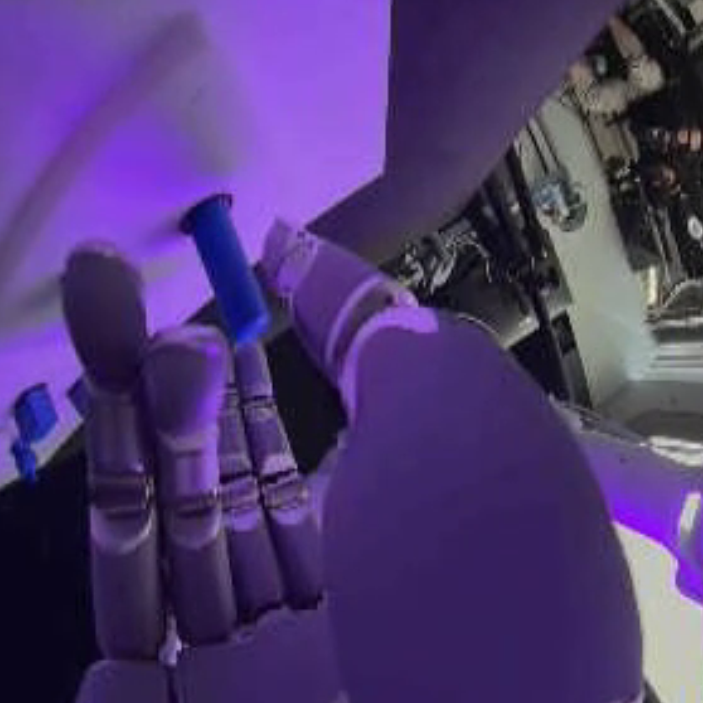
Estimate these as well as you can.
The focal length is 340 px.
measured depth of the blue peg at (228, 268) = 11.6 cm
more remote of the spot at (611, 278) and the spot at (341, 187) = The spot at (611, 278)
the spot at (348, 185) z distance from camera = 20.7 cm
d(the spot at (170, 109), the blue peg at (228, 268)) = 5.0 cm
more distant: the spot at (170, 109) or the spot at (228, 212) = The spot at (228, 212)
